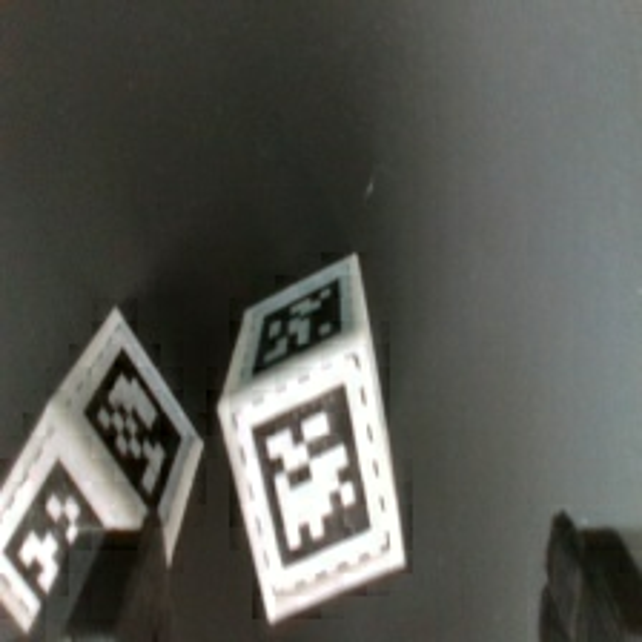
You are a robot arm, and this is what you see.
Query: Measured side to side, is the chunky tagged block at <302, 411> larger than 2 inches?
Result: No.
